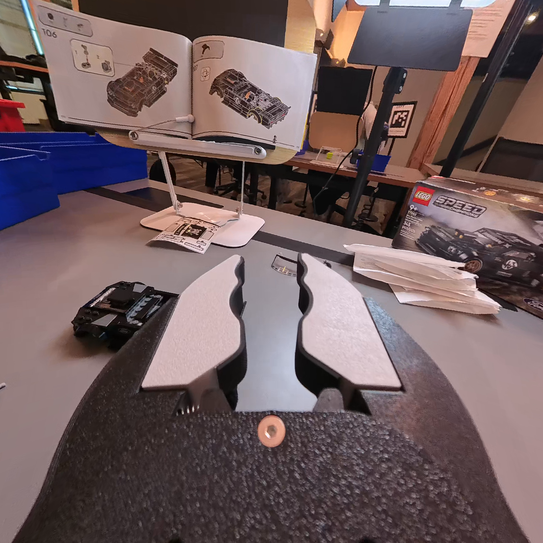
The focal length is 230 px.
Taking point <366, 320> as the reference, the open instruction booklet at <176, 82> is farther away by 25.0 cm.
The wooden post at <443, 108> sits 191.9 cm from the camera.
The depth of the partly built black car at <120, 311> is 22.3 cm.
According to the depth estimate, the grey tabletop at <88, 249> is 35.9 cm from the camera.
